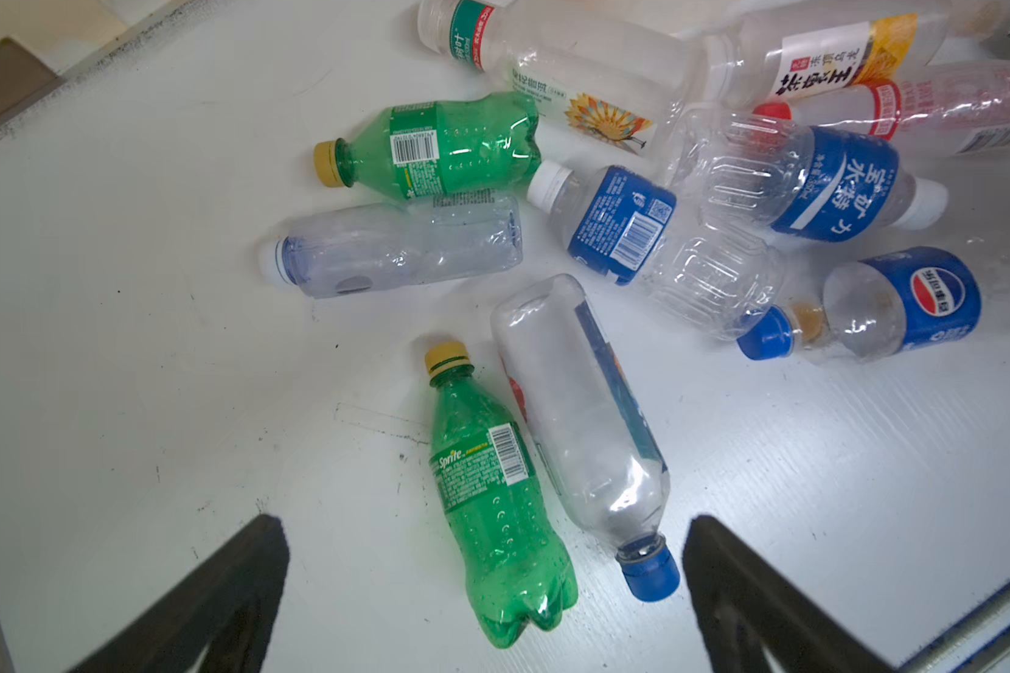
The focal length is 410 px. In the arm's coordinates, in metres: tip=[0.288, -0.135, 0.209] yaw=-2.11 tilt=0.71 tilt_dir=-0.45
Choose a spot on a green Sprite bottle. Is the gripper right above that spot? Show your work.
Green Sprite bottle: at (473, 448)
Going straight down, the gripper lands at: (502, 465)
Offset right in the picture ≈ -0.017 m
Offset up in the picture ≈ 0.009 m
Picture right, in the arm's axes = (cos(yaw), sin(yaw)) = (cos(-2.11), sin(-2.11)) = (-0.513, -0.858)
Picture up, in the arm's axes = (-sin(yaw), cos(yaw)) = (0.858, -0.513)
Move = offset right × picture right + offset up × picture up = -0.017 × (-0.513, -0.858) + 0.009 × (0.858, -0.513) = (0.016, 0.010) m
New position = tip + move = (0.288, -0.135) + (0.016, 0.010) = (0.304, -0.125) m
Distance to move = √(0.016² + 0.010²) = 0.019 m
Lined up (within 0.02 m)? 0.019 < 0.02, so yes
